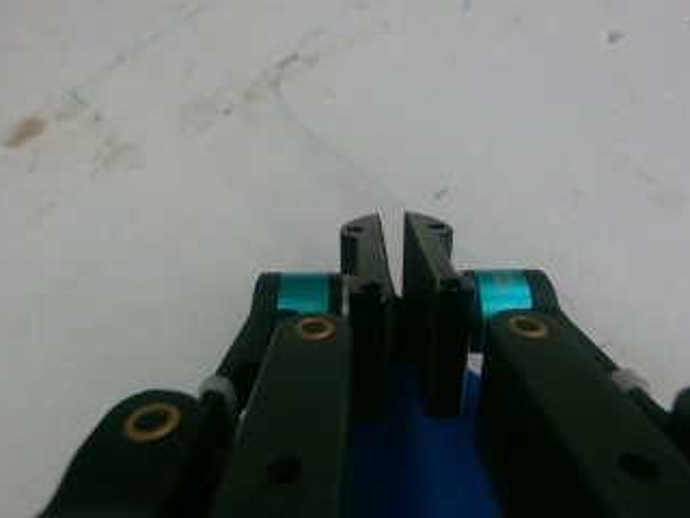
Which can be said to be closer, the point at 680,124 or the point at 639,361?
the point at 639,361

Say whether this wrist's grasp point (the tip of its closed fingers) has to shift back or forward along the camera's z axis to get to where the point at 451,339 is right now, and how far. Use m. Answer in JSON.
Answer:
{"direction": "back", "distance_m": 0.031}

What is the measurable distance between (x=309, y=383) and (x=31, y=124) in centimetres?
18.6

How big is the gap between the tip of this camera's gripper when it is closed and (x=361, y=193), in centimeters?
5.3

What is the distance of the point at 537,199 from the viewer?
5.91 inches

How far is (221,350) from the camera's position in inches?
5.32

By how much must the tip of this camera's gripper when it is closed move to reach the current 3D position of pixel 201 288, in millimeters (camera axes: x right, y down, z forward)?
(-53, 3, 33)

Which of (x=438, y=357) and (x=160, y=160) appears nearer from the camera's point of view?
(x=438, y=357)

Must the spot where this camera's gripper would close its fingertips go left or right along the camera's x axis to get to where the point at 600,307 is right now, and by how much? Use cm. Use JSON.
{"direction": "right", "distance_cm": 6.4}

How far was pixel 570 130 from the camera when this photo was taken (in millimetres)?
162

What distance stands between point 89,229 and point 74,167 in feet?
0.100

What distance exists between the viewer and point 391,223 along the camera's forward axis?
150mm

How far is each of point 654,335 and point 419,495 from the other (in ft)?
0.265

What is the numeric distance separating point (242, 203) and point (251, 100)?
0.158 feet

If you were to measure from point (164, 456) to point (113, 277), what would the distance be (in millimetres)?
112

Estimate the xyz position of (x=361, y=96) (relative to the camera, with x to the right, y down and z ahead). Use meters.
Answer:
(0.006, -0.062, 0.177)

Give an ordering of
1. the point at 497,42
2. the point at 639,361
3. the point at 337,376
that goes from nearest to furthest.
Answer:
the point at 337,376, the point at 639,361, the point at 497,42

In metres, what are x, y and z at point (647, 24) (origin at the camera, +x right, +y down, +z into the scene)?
(0.119, -0.092, 0.183)

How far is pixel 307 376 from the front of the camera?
0.062m

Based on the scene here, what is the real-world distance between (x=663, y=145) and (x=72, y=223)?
0.202 metres

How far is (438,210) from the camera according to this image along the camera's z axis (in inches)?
5.96

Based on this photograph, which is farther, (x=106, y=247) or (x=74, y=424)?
(x=106, y=247)

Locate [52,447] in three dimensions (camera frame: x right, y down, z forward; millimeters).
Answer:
(-79, 51, 126)

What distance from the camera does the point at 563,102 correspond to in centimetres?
16.8

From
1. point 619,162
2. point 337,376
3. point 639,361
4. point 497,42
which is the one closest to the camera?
point 337,376

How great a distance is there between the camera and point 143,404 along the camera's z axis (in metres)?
0.060

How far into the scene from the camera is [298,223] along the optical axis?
0.153 m
